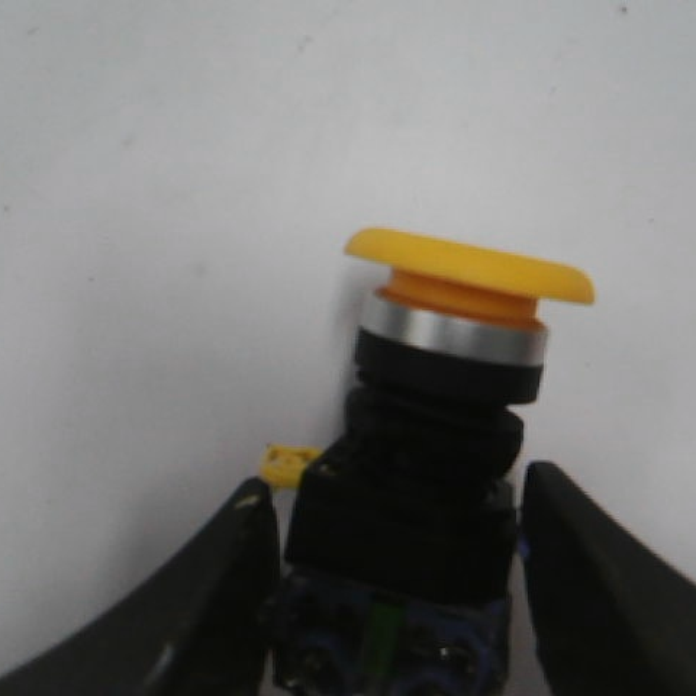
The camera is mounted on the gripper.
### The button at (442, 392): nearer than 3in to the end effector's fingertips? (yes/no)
yes

